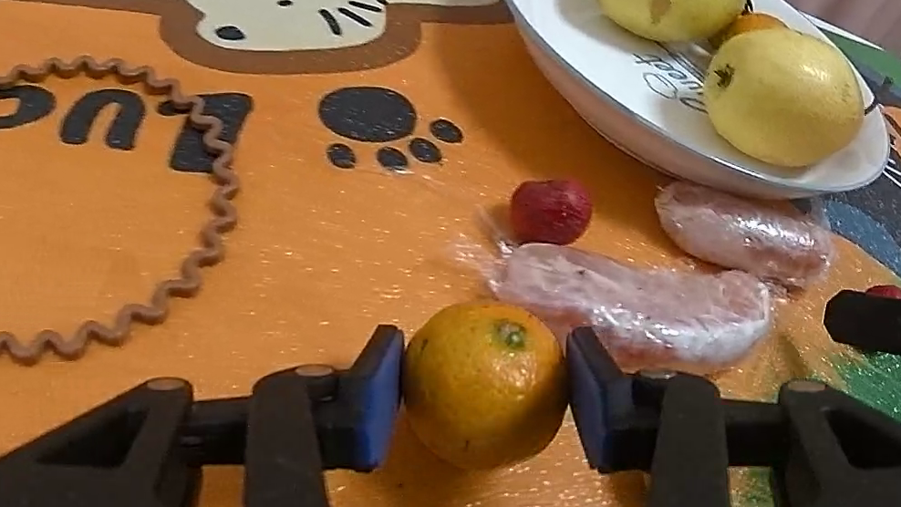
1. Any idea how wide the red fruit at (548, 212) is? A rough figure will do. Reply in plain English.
27 millimetres
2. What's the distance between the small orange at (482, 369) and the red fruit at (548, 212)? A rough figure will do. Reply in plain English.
That's roughly 97 millimetres.
